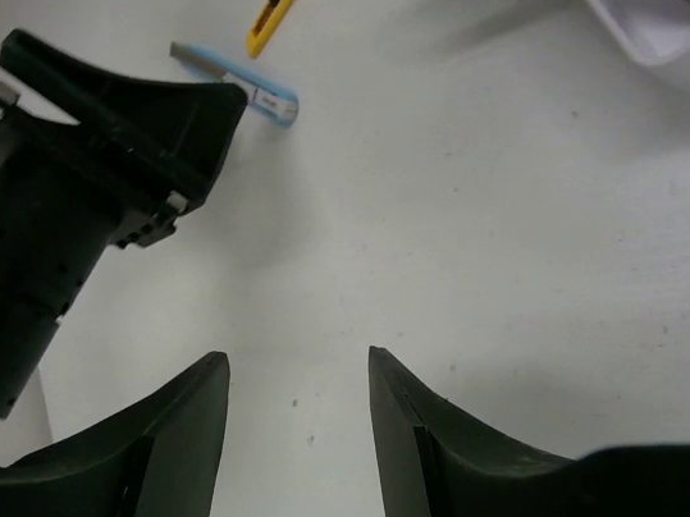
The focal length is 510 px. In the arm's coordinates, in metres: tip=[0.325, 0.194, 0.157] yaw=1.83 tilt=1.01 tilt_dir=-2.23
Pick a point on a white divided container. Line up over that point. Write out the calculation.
White divided container: pixel (667, 37)
Where the gripper would land: (495, 306)
Error right in the image ~ 0.064 m
Error up in the image ~ 0.104 m
Image right, in the arm's axes = (cos(yaw), sin(yaw)) = (cos(1.83), sin(1.83)) = (-0.256, 0.967)
Image up, in the arm's axes = (-sin(yaw), cos(yaw)) = (-0.967, -0.256)
Move = error right * image right + error up * image up = 0.064 * (-0.256, 0.967) + 0.104 * (-0.967, -0.256) = (-0.117, 0.035) m
New position = tip + move = (0.325, 0.194) + (-0.117, 0.035) = (0.208, 0.229) m
Distance to move = sqrt((-0.117)**2 + 0.035**2) = 0.122 m
Lined up before moving (within 0.02 m)? 0.122 >= 0.02, so no
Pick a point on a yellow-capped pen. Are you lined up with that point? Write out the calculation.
Yellow-capped pen: pixel (257, 37)
Where the gripper would land: (495, 306)
Error right in the image ~ -0.150 m
Error up in the image ~ 0.156 m
Image right, in the arm's axes = (cos(yaw), sin(yaw)) = (cos(1.83), sin(1.83)) = (-0.256, 0.967)
Image up, in the arm's axes = (-sin(yaw), cos(yaw)) = (-0.967, -0.256)
Move = error right * image right + error up * image up = -0.150 * (-0.256, 0.967) + 0.156 * (-0.967, -0.256) = (-0.112, -0.185) m
New position = tip + move = (0.325, 0.194) + (-0.112, -0.185) = (0.213, 0.009) m
Distance to move = sqrt((-0.112)**2 + (-0.185)**2) = 0.216 m
Lined up (within 0.02 m)? 0.216 >= 0.02, so no
